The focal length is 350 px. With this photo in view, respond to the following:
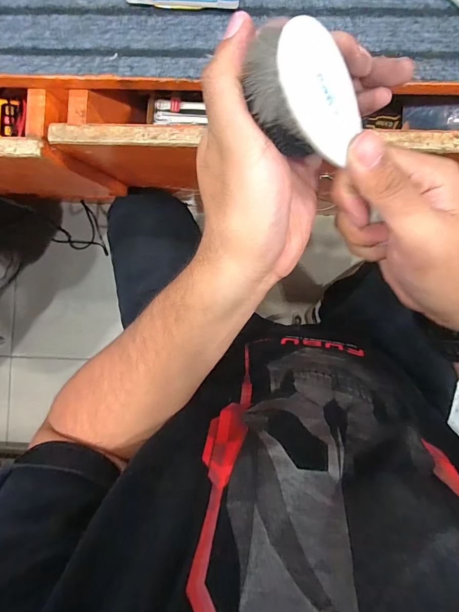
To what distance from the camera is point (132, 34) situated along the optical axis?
10.41 inches

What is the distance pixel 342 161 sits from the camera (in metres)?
0.16

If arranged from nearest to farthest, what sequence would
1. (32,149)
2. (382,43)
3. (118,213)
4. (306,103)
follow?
(306,103)
(382,43)
(32,149)
(118,213)

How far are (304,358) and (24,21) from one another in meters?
0.40

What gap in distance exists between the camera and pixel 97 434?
11.22 inches

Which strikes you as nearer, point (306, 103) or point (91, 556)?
point (306, 103)

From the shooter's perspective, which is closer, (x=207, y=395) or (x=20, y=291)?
(x=207, y=395)

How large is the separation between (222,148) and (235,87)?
0.03m

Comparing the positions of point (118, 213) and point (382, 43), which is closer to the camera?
point (382, 43)

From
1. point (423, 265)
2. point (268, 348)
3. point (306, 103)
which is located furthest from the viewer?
point (268, 348)

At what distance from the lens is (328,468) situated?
0.898ft

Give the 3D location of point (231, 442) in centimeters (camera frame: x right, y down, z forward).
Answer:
(0.2, 9.6, 28.4)

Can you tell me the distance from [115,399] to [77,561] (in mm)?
87

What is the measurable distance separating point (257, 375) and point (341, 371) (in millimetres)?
83

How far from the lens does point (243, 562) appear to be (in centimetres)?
21.0

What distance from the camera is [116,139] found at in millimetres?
286

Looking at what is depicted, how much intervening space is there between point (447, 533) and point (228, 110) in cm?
25.7

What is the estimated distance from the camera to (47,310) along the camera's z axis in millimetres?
1133

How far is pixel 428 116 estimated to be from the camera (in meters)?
0.34

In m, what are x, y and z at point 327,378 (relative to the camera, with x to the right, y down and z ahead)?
(0.093, 0.063, 0.347)

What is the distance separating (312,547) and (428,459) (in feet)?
0.38

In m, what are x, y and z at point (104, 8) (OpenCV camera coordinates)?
(-0.107, -0.255, 0.265)

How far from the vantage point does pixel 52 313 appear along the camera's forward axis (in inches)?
44.86
